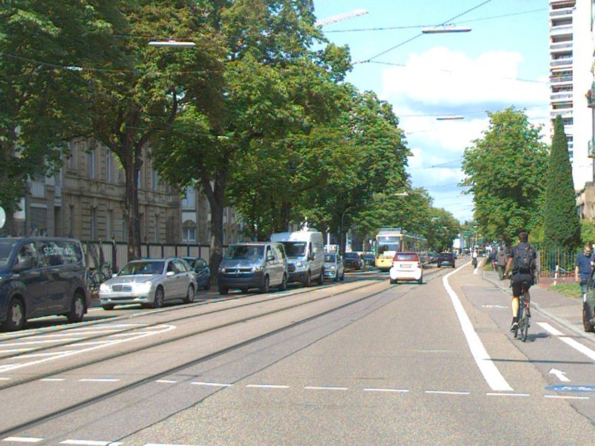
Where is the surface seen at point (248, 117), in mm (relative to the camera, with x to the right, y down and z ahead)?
(-2199, -4568, 50168)

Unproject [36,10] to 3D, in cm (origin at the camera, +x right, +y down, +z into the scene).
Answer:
(-743, -580, 3234)

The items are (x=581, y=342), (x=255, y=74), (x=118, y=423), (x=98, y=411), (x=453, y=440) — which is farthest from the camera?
(x=255, y=74)

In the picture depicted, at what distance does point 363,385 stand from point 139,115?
1263 inches

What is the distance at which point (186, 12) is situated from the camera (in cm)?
4096

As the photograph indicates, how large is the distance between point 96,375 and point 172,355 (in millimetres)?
2569

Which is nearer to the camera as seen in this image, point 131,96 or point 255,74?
point 131,96

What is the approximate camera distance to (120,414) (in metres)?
10.4

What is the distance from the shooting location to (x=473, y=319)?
25.1m

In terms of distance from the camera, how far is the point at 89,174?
66028 millimetres

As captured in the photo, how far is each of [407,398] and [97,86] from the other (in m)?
30.4

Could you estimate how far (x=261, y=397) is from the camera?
11.7 meters

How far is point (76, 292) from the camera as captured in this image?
1035 inches

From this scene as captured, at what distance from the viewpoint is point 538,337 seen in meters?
20.0

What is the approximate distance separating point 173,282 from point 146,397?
2176cm

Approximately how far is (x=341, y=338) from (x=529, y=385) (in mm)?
7019

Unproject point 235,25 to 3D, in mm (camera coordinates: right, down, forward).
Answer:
(-2891, -8908, 52221)

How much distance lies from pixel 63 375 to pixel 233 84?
3572cm

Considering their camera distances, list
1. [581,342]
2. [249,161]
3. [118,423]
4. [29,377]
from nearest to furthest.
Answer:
1. [118,423]
2. [29,377]
3. [581,342]
4. [249,161]

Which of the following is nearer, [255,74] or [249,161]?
[255,74]

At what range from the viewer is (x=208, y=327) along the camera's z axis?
853 inches

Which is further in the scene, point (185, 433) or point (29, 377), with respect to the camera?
point (29, 377)

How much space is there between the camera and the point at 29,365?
14.9 metres
